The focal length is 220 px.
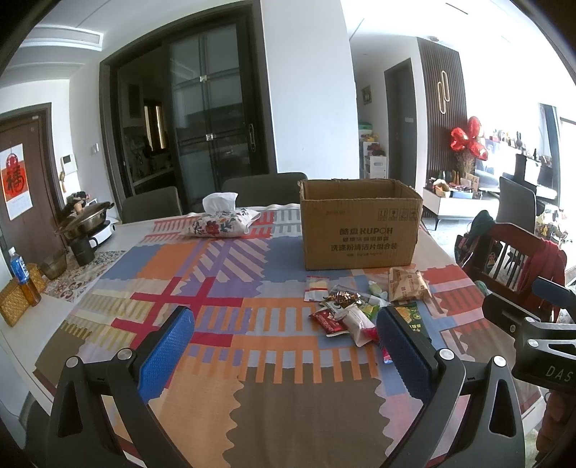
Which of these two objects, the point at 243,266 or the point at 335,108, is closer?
the point at 243,266

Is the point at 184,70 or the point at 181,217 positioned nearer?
the point at 181,217

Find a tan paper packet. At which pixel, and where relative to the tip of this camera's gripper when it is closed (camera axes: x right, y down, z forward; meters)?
[409, 284], offset (0.208, 0.033, 0.196)

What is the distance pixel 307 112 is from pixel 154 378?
157.0 centimetres

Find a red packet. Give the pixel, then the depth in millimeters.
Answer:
(328, 320), 300 millimeters

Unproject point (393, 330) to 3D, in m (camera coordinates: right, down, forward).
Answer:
(0.048, 0.038, 0.085)

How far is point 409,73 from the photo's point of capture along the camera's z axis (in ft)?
6.179

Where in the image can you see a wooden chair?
(511, 266)

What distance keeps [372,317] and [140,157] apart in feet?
11.039

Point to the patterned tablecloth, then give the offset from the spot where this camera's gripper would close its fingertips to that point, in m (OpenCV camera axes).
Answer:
(230, 288), offset (-0.104, 0.049, 0.281)

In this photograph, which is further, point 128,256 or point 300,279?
point 128,256

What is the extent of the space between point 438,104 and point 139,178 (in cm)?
386.3

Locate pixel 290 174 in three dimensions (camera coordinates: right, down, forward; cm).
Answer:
(2.2, -28.6, 87.1)

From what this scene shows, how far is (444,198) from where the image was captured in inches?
72.47

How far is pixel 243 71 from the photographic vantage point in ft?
4.012

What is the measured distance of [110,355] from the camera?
256 millimetres

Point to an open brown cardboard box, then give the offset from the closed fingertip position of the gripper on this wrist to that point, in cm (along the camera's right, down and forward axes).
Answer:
(360,227), offset (13.5, -6.6, 24.9)

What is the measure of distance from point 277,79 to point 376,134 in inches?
117.84

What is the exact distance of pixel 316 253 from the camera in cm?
41.8

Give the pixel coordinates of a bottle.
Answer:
(18, 266)

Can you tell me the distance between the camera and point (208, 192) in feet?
5.643

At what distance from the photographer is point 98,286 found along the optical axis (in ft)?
1.430

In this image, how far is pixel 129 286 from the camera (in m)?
0.435
